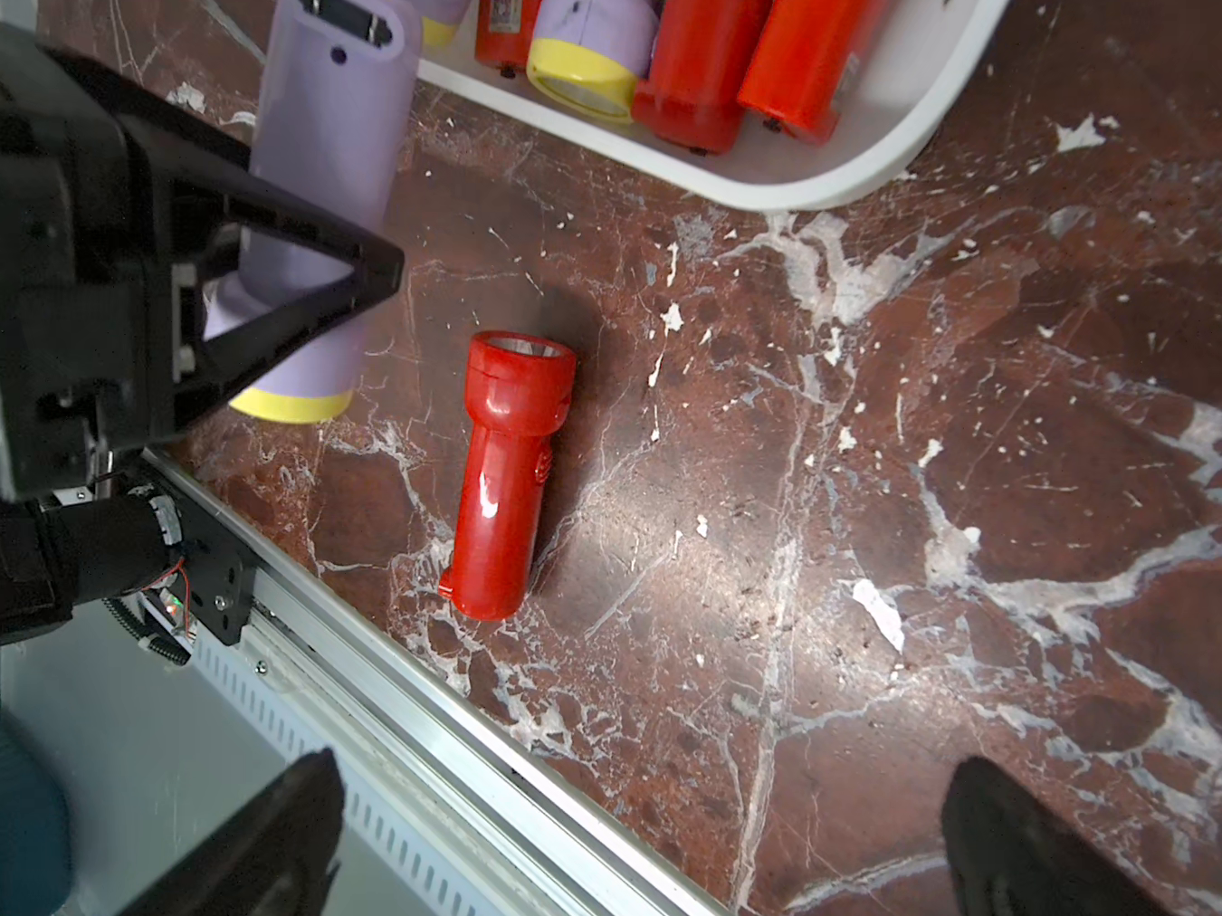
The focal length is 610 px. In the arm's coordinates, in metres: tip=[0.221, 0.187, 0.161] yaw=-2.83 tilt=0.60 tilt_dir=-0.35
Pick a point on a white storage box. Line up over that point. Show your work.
White storage box: pixel (943, 1)
Where the gripper would land: (835, 533)
Error right in the image ≈ 0.028 m
Error up in the image ≈ 0.168 m
Image right, in the arm's axes = (cos(yaw), sin(yaw)) = (cos(-2.83), sin(-2.83)) = (-0.952, -0.307)
Image up, in the arm's axes = (-sin(yaw), cos(yaw)) = (0.307, -0.952)
Move = error right × image right + error up × image up = 0.028 × (-0.952, -0.307) + 0.168 × (0.307, -0.952) = (0.025, -0.169) m
Target = tip + move = (0.221, 0.187) + (0.025, -0.169) = (0.246, 0.018) m
Distance to move = √(0.025² + (-0.169)²) = 0.171 m
Lined up already (within 0.02 m)? 0.171 ≥ 0.02, so no
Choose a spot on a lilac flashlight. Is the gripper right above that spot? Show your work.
Lilac flashlight: pixel (587, 64)
Where the gripper would land: (835, 533)
Error right in the image ≈ -0.078 m
Error up in the image ≈ 0.154 m
Image right, in the arm's axes = (cos(yaw), sin(yaw)) = (cos(-2.83), sin(-2.83)) = (-0.952, -0.307)
Image up, in the arm's axes = (-sin(yaw), cos(yaw)) = (0.307, -0.952)
Move = error right × image right + error up × image up = -0.078 × (-0.952, -0.307) + 0.154 × (0.307, -0.952) = (0.122, -0.123) m
Target = tip + move = (0.221, 0.187) + (0.122, -0.123) = (0.343, 0.064) m
Distance to move = √(0.122² + (-0.123)²) = 0.173 m
Lined up (within 0.02 m)? 0.173 ≥ 0.02, so no
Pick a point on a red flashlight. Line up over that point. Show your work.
Red flashlight: pixel (521, 370)
Where the gripper would land: (835, 533)
Error right in the image ≈ -0.115 m
Error up in the image ≈ 0.056 m
Image right, in the arm's axes = (cos(yaw), sin(yaw)) = (cos(-2.83), sin(-2.83)) = (-0.952, -0.307)
Image up, in the arm's axes = (-sin(yaw), cos(yaw)) = (0.307, -0.952)
Move = error right × image right + error up × image up = -0.115 × (-0.952, -0.307) + 0.056 × (0.307, -0.952) = (0.127, -0.018) m
Target = tip + move = (0.221, 0.187) + (0.127, -0.018) = (0.348, 0.169) m
Distance to move = √(0.127² + (-0.018)²) = 0.128 m
Lined up already (within 0.02 m)? 0.128 ≥ 0.02, so no
